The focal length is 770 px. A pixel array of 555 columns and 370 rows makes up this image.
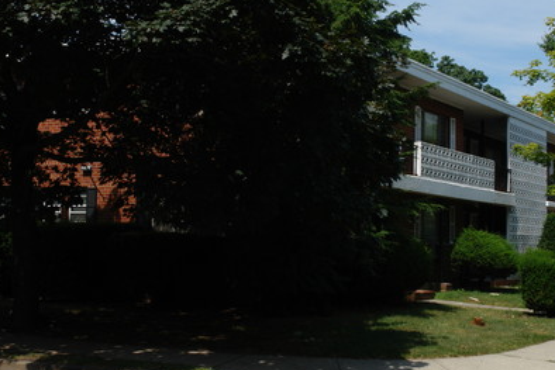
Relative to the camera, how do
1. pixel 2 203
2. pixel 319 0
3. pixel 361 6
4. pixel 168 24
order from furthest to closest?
pixel 361 6 > pixel 2 203 > pixel 319 0 > pixel 168 24

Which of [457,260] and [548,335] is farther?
[457,260]

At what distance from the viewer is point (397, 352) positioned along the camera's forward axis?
1147 cm

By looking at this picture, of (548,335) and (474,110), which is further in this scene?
(474,110)

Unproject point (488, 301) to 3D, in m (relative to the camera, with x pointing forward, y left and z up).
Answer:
(19.62, -5.41, -3.00)

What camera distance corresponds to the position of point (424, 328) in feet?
45.7

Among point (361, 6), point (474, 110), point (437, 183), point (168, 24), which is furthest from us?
point (474, 110)

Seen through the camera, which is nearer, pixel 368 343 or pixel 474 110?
pixel 368 343

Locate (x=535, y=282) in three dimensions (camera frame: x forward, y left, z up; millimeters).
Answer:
(16064, -5444, -2046)

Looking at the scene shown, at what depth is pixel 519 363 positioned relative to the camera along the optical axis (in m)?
11.1

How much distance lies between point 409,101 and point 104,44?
346 inches

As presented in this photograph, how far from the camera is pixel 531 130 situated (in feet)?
97.0

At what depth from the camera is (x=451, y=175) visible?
23.6 metres

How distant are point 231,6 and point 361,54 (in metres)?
1.80

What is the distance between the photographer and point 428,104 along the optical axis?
79.0 ft

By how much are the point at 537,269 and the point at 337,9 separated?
683cm

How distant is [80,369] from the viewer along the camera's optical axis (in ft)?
31.6

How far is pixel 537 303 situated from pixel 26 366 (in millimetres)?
10723

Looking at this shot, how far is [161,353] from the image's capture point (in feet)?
35.7

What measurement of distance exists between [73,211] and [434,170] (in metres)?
10.4

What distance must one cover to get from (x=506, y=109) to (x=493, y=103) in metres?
1.14

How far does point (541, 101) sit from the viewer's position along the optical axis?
56.8ft

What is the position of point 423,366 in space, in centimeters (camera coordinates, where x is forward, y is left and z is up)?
(1065, -203, -253)
